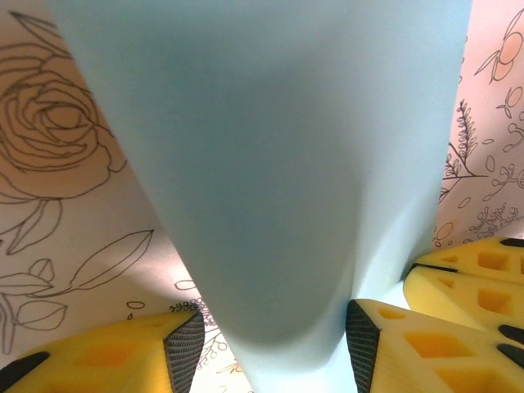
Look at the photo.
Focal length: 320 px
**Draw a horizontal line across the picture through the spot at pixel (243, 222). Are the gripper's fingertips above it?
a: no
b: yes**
a

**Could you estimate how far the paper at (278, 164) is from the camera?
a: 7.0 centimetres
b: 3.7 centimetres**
a

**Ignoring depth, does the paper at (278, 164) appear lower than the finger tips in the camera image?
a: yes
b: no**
b

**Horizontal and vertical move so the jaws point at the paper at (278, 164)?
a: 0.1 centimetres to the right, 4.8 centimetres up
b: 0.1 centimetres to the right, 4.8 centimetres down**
a

